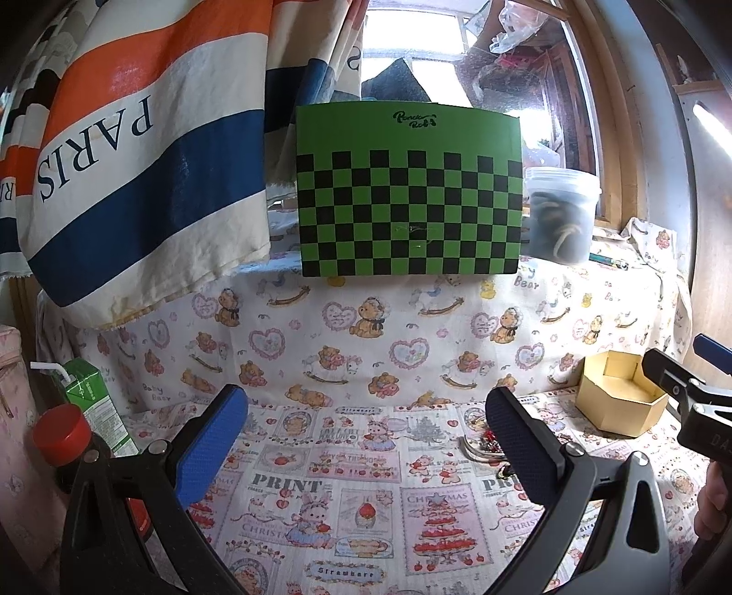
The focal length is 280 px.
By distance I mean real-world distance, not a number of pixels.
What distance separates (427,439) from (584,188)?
299 mm

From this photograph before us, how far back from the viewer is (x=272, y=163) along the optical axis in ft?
0.748

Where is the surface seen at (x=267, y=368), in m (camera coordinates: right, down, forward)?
(-0.094, 0.061, 0.259)

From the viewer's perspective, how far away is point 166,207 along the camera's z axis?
0.515 feet

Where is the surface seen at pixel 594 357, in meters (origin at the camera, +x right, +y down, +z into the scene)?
(0.276, 0.062, 0.247)

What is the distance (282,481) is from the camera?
0.578ft

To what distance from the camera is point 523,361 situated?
0.257 metres

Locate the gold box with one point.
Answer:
(618,401)

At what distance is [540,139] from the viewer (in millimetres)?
996

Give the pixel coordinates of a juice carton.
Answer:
[94, 405]

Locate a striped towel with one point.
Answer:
(128, 151)

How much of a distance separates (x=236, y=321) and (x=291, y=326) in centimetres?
5.5

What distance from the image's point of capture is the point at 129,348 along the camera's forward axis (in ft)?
0.826

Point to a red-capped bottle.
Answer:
[62, 435]

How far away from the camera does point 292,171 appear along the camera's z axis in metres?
0.222

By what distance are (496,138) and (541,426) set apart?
19.5cm

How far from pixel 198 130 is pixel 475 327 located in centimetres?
27.8

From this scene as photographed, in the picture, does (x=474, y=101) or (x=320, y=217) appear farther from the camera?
(x=474, y=101)

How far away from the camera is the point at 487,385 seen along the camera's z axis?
10.49 inches

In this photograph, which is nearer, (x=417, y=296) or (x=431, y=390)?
(x=417, y=296)

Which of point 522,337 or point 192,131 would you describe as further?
point 522,337
